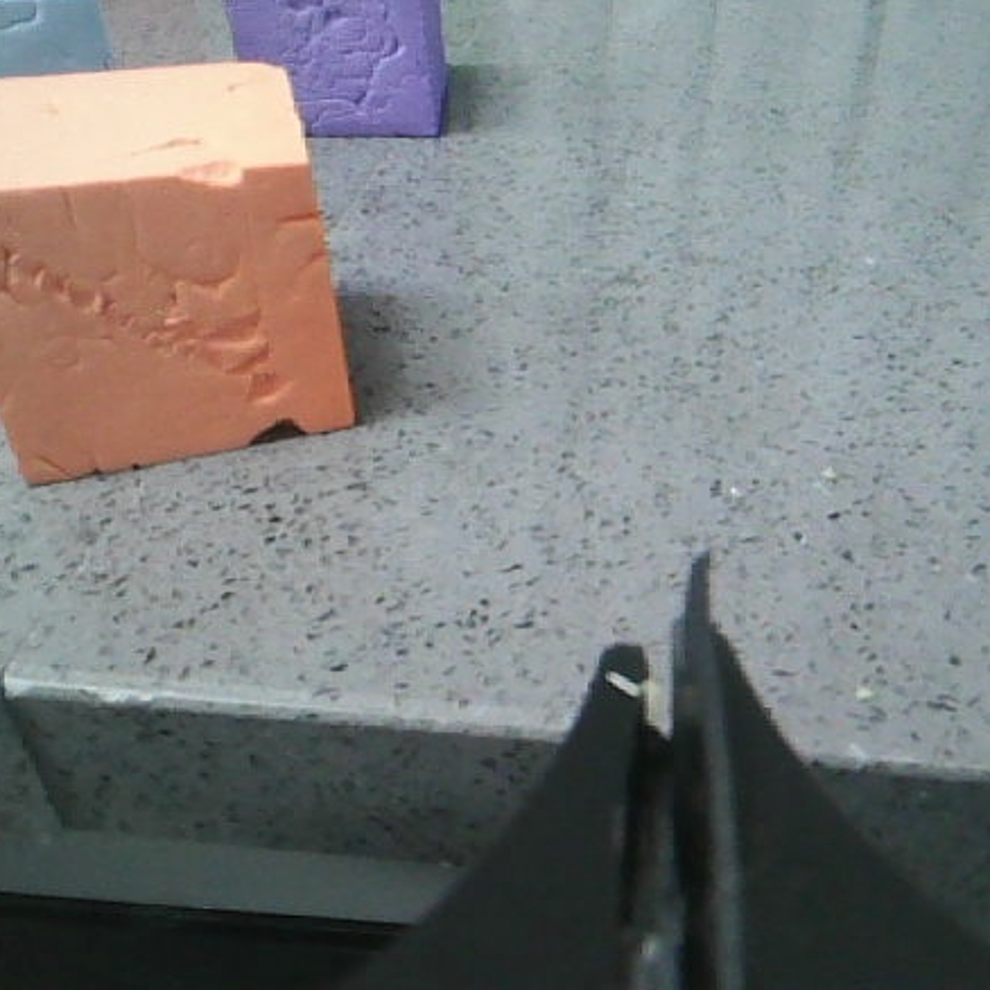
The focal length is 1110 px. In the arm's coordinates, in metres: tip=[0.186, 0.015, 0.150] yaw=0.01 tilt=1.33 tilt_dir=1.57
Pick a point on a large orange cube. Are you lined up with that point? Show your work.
Large orange cube: pixel (129, 227)
Where the gripper would land if it went straight down: (678, 969)
Offset right in the picture ≈ -0.092 m
Offset up in the picture ≈ 0.102 m
Picture right, in the arm's axes = (cos(yaw), sin(yaw)) = (cos(0.01), sin(0.01)) = (1.000, 0.010)
Picture up, in the arm's axes = (-sin(yaw), cos(yaw)) = (-0.010, 1.000)
Move = offset right × picture right + offset up × picture up = -0.092 × (1.000, 0.010) + 0.102 × (-0.010, 1.000) = (-0.093, 0.101) m
Target = tip + move = (0.186, 0.015) + (-0.093, 0.101) = (0.093, 0.116) m
Length of the move = √((-0.093)² + 0.101²) = 0.137 m
Lined up (within 0.02 m)? 0.137 ≥ 0.02, so no
